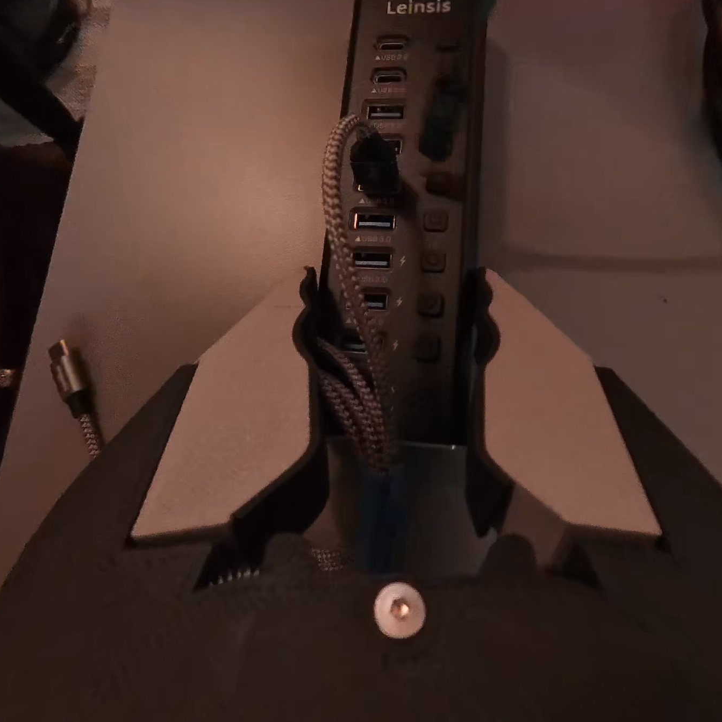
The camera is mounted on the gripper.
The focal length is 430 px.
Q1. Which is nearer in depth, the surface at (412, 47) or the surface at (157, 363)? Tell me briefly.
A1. The surface at (412, 47), I think.

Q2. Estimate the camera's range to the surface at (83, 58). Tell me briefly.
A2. Approximately 117.0 cm.

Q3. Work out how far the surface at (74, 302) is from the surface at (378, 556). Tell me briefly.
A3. roughly 15.2 cm

